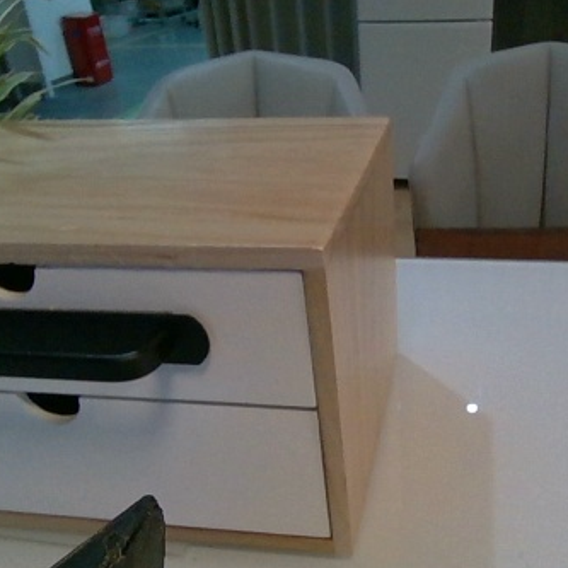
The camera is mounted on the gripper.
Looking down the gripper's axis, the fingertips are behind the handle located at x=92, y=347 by 21.7 cm.
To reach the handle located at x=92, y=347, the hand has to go left.
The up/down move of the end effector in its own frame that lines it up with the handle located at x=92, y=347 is 8.5 cm down.
